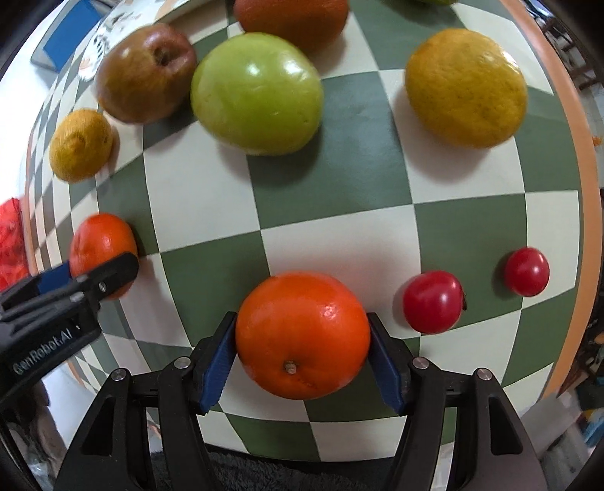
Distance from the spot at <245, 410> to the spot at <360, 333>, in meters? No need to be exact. roughly 0.16m
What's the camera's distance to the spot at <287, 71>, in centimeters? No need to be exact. roughly 7cm
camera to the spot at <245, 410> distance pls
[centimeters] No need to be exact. roughly 18cm
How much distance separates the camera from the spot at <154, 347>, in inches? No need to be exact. roughly 7in
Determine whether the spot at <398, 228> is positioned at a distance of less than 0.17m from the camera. yep
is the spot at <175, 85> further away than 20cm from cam nope
